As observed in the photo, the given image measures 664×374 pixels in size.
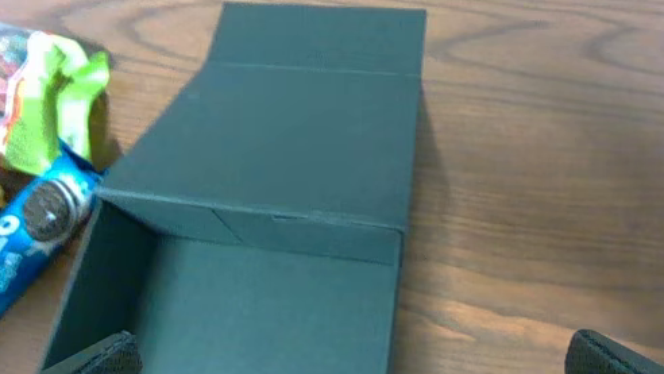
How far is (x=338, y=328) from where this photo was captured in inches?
12.14

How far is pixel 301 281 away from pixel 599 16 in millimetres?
353

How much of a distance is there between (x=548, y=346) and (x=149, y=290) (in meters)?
0.293

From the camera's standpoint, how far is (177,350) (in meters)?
0.316

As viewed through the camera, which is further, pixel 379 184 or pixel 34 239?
pixel 34 239

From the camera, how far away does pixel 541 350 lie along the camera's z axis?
28.7 cm

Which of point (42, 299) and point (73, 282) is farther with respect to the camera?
point (42, 299)

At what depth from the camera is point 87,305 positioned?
0.279m

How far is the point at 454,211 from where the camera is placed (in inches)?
13.17

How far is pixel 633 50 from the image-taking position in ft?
1.221

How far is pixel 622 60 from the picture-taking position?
1.214ft

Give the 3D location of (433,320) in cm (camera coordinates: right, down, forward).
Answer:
(7.2, 9.5, 30.4)

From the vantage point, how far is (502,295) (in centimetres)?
30.5

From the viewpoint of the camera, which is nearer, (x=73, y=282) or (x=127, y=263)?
(x=73, y=282)

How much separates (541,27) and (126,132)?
0.386 meters

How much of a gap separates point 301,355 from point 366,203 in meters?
0.122

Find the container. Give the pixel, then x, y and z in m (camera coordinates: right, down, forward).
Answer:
[257, 343], at (-0.053, 0.112, 0.311)

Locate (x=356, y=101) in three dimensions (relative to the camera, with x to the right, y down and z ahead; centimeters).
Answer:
(2.1, -6.9, 36.2)
